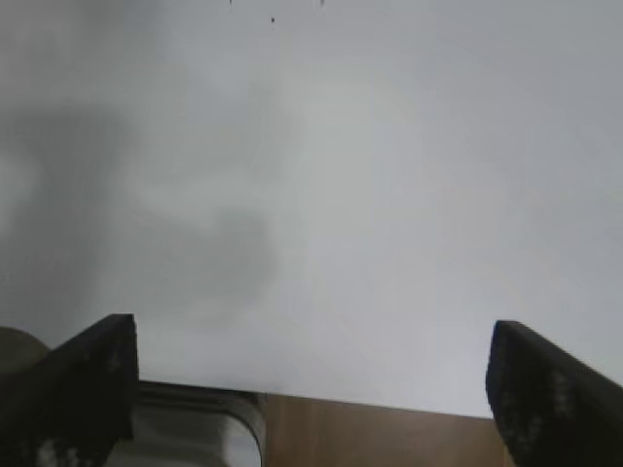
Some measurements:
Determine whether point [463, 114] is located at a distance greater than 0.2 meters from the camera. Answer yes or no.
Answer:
Yes.
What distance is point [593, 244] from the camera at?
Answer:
~0.318 meters.
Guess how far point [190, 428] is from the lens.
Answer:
~0.303 meters.
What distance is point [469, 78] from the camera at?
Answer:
~0.330 meters.
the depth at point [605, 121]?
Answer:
~0.326 meters.
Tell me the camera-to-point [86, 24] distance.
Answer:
~0.336 meters.
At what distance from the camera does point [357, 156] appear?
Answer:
~0.325 meters.
